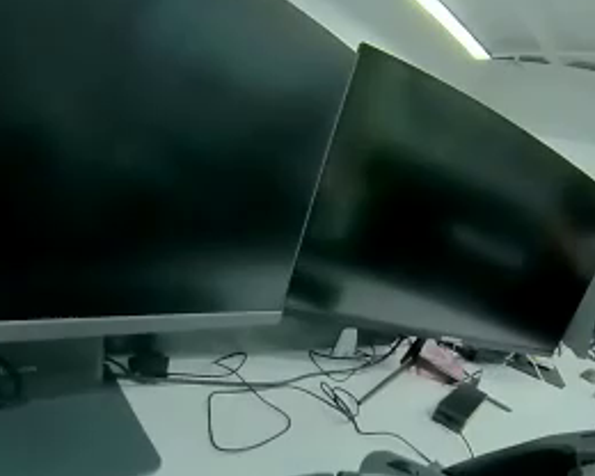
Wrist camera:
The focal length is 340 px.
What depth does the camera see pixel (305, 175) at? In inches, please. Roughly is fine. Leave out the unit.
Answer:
15
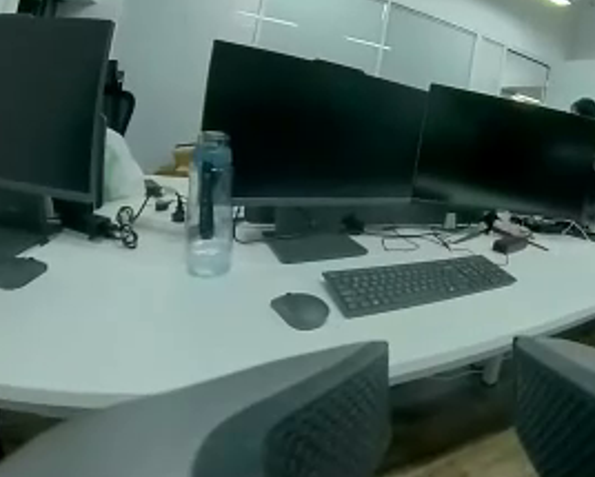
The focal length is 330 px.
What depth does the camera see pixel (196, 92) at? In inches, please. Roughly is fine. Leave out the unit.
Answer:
116
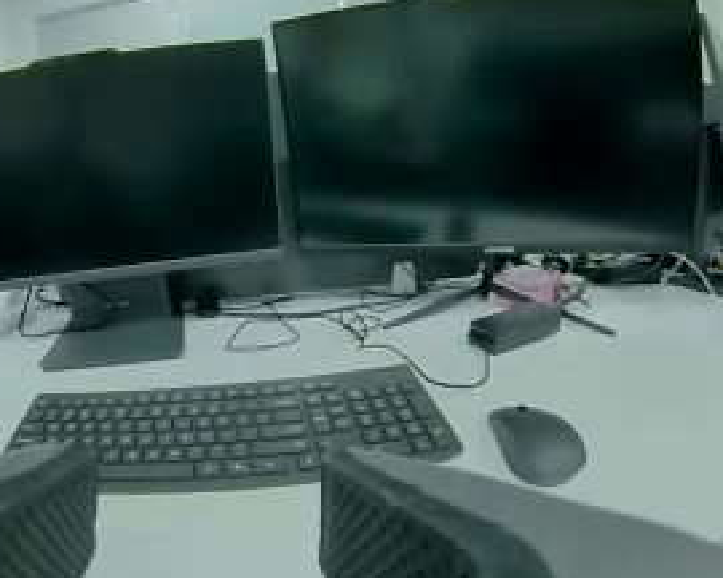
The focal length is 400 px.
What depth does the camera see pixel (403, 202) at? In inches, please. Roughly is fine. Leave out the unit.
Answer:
24
